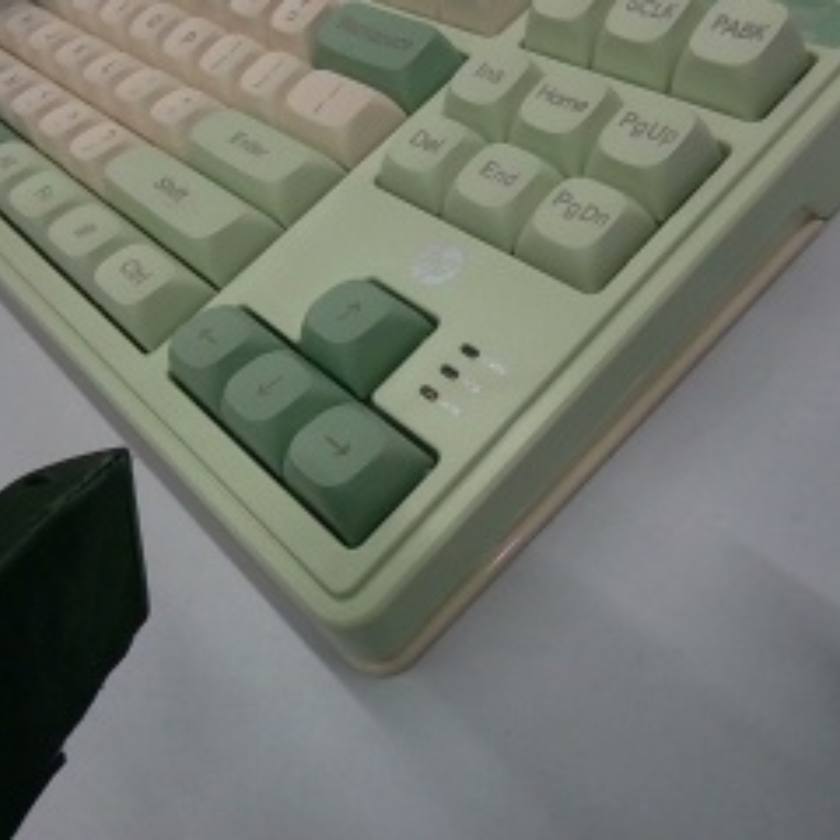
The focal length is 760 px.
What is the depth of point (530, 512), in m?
0.126
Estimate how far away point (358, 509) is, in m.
0.113
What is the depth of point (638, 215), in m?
0.126
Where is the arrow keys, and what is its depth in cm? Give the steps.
Position in the image: (306, 393)
Opposite edges: (241, 440), (308, 369)
Size in the image = sqrt((308 - 241)^2 + (440 - 369)^2) = 98 px
True size: about 1.6 cm
Distance from the camera = focal length * true size / size in the image = 760 * 1.6 / 98 = 12.4 cm
